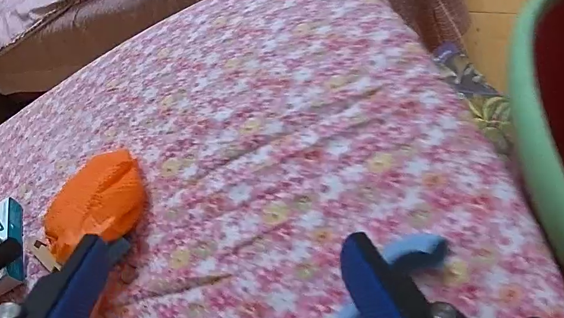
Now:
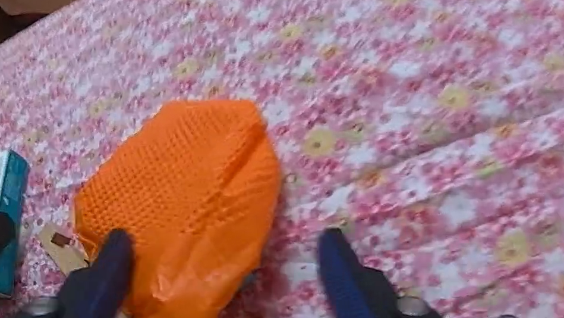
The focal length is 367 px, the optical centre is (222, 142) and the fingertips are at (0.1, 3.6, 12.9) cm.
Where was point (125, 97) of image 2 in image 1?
[76, 157]
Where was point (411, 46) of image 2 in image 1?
[232, 98]
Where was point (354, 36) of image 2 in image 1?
[199, 99]
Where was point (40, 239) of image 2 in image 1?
[30, 248]
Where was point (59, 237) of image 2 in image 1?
[37, 242]
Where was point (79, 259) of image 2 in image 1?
[48, 252]
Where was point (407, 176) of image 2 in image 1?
[212, 179]
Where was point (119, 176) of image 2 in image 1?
[62, 199]
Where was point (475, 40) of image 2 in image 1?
[274, 84]
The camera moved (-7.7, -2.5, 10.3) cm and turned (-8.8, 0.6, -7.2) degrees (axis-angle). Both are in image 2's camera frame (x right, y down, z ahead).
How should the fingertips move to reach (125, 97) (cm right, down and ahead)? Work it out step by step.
Match in image 1: (76, 157)
Lens distortion: too large to triangulate
Depth by eye ≈ 20.3 cm
Right of the camera ≈ -5.5 cm
Down from the camera ≈ -2.6 cm
Offset = (right, down, depth) - fingertips = (-5.5, -2.6, 20.3) - (0.1, 3.6, 12.9) = (-5.6, -6.2, 7.4) cm
Between the fingers? no
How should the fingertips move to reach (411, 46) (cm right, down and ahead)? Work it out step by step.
Match in image 1: (232, 98)
Lens distortion: too large to triangulate
Depth by eye ≈ 14.8 cm
Right of the camera ≈ 8.7 cm
Down from the camera ≈ -4.4 cm
Offset = (right, down, depth) - fingertips = (8.7, -4.4, 14.8) - (0.1, 3.6, 12.9) = (8.6, -8.0, 1.9) cm
Between the fingers? no
